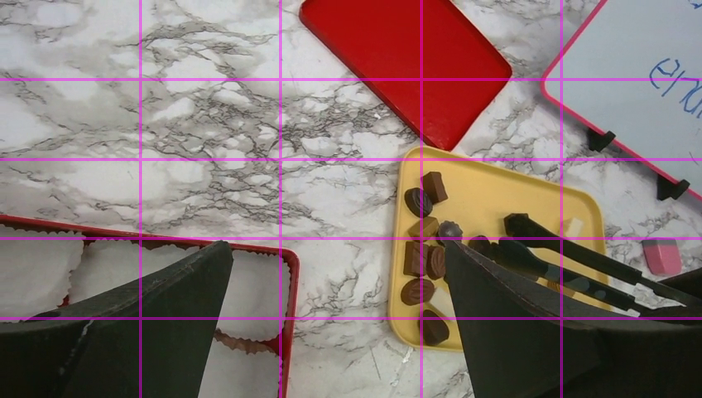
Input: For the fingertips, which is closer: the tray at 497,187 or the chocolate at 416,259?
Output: The chocolate
